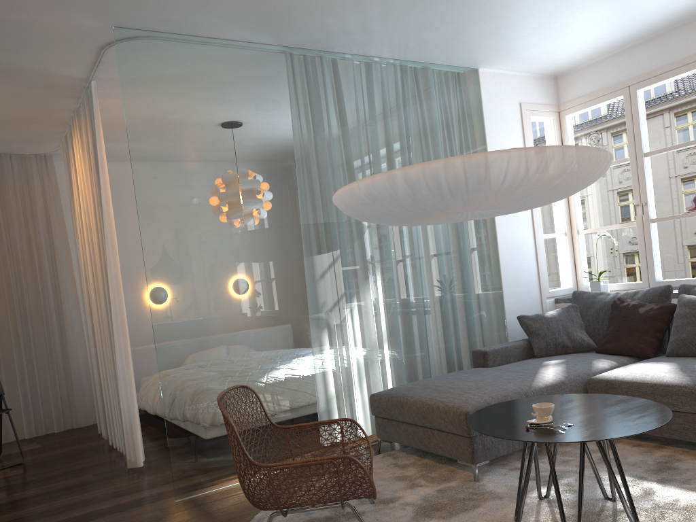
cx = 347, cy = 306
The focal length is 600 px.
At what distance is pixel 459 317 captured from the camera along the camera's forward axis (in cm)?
475

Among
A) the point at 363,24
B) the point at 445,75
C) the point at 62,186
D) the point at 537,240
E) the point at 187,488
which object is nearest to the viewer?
the point at 187,488

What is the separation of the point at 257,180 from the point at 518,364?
7.29 ft

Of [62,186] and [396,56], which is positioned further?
[62,186]

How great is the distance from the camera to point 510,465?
3459mm

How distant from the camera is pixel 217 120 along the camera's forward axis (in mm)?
3761

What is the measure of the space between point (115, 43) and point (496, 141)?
9.91 ft

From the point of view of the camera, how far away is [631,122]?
192 inches

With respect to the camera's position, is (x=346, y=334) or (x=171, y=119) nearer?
(x=171, y=119)

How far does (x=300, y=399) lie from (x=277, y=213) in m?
1.25

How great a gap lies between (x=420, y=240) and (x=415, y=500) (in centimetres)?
212

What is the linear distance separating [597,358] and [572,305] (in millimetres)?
662

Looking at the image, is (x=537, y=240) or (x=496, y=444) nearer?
(x=496, y=444)

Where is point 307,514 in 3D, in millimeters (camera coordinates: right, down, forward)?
(-207, 1067, 3073)

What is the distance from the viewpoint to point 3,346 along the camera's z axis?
5.71m

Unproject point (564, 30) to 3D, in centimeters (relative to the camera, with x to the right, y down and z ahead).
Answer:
(157, -199, 435)

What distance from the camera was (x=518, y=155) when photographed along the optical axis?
8.37ft

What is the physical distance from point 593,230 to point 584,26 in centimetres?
174

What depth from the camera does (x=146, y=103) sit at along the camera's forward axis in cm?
354

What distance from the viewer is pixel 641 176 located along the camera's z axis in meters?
4.86

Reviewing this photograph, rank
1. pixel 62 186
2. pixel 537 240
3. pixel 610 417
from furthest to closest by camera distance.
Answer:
1. pixel 62 186
2. pixel 537 240
3. pixel 610 417

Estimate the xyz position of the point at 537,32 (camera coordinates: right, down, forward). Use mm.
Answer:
(1363, -1967, 4327)

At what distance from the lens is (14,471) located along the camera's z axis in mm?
4753
